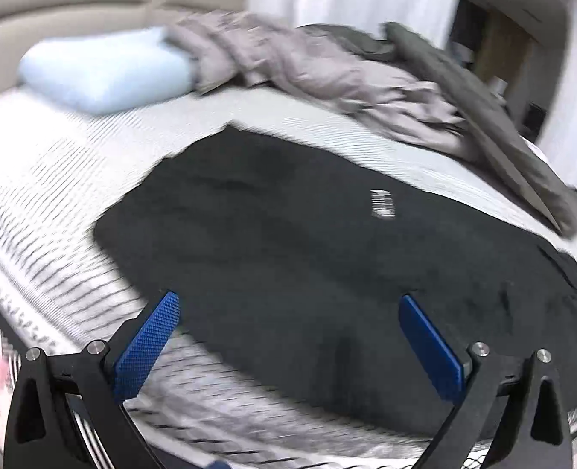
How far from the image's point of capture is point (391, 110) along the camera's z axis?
640 mm

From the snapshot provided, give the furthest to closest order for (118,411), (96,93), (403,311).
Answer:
(96,93)
(403,311)
(118,411)

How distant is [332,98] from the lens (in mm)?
701

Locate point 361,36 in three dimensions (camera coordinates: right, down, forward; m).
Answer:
(0.349, -0.939, 0.960)

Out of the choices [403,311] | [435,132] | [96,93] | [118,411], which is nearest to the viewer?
[118,411]

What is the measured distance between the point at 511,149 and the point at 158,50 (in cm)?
100.3

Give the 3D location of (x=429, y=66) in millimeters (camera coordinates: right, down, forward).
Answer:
(519, -610, 720)

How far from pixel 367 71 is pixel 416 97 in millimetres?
180

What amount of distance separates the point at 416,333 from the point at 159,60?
27.93 inches

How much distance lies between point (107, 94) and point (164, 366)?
0.53 metres

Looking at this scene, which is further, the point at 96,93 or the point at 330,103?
the point at 330,103

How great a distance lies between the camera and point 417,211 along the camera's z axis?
343 mm

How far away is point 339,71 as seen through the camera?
2.269 ft

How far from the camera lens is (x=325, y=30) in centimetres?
95.1

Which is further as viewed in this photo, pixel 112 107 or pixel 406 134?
pixel 406 134

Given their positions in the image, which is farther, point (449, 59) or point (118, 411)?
point (449, 59)

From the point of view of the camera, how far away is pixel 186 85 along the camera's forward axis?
566mm

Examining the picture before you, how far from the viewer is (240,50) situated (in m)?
0.63

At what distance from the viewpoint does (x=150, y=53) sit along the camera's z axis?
478mm

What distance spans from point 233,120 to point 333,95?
0.35 metres

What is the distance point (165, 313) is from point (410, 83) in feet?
3.01

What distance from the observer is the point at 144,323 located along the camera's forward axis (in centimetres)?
8.4

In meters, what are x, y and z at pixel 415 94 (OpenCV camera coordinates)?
(0.395, -0.434, 0.668)
